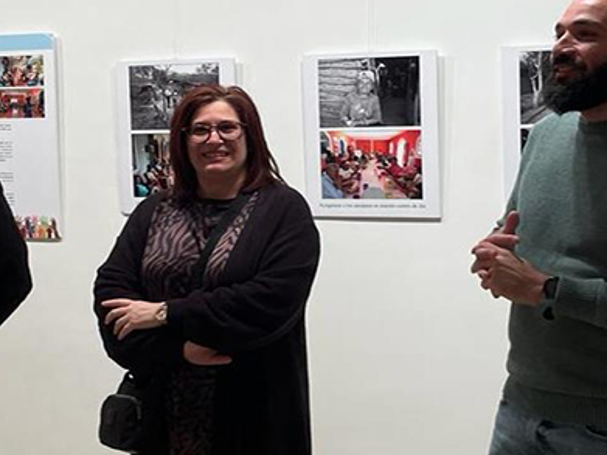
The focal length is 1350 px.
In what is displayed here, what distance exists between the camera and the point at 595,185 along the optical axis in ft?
8.18

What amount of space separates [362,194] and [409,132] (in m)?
0.24

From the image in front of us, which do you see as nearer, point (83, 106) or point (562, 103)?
point (562, 103)

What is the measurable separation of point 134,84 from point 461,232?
118 centimetres

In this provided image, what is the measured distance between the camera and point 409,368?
4.17 m

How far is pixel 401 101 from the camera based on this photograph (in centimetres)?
409

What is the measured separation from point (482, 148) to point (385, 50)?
16.5 inches

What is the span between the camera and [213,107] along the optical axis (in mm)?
3172

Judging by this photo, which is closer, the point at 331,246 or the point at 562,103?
the point at 562,103

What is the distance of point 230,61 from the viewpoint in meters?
4.27

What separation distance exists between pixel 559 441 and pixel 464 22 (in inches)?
71.4

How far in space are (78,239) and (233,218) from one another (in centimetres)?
150

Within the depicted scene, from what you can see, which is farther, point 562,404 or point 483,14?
point 483,14

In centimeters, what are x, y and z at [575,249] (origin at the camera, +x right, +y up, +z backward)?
(50, -4, -250)

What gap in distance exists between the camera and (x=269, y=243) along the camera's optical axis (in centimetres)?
311

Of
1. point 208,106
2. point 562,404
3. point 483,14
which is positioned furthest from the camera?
point 483,14

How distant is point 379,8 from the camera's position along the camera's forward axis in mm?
4113

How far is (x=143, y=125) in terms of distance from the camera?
14.4 feet

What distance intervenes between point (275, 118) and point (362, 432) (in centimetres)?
102

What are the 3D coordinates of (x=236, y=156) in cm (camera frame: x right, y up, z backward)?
(-16, 17, -318)

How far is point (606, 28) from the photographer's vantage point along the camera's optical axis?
98.0 inches

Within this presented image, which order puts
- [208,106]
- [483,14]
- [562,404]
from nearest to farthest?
[562,404], [208,106], [483,14]

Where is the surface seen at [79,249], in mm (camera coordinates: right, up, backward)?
(-758, -74, -4550)
